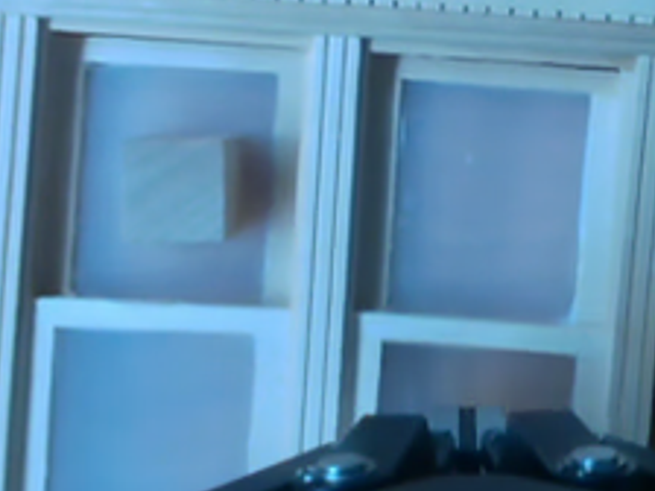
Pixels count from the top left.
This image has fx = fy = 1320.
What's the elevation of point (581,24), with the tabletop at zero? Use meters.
0.017
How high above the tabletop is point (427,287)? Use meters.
0.000
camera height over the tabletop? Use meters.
0.276
